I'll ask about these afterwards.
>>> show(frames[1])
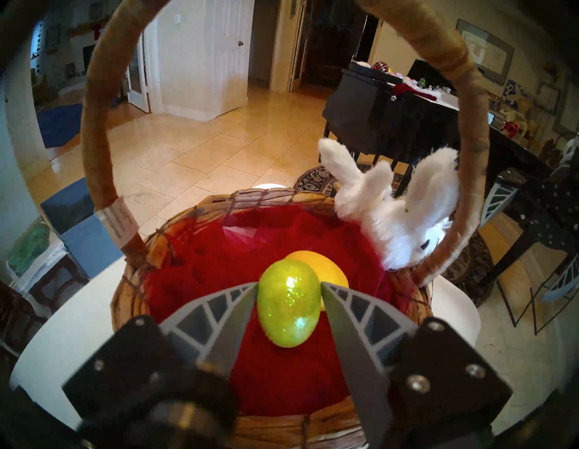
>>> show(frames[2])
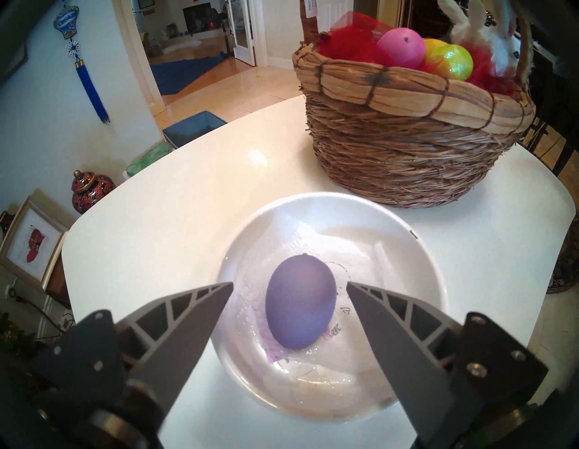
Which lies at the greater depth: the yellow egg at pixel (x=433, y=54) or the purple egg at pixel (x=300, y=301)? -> The yellow egg.
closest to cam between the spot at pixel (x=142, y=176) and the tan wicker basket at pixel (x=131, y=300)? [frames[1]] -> The tan wicker basket at pixel (x=131, y=300).
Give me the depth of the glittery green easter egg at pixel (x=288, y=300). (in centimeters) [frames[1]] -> 11.0 centimetres.
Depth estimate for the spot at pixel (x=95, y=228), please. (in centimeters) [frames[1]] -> 90.5 centimetres.
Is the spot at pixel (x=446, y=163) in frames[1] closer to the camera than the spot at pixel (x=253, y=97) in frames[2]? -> Yep.
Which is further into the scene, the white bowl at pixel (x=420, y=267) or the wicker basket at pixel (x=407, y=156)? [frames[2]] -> The wicker basket.
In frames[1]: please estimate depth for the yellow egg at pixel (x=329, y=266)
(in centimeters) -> 15.3 centimetres.
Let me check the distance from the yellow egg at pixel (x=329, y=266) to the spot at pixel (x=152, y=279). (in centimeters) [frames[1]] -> 12.3 centimetres.
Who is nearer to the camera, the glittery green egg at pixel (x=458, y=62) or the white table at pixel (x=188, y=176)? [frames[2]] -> The glittery green egg.
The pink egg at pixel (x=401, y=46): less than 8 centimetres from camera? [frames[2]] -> Nope.
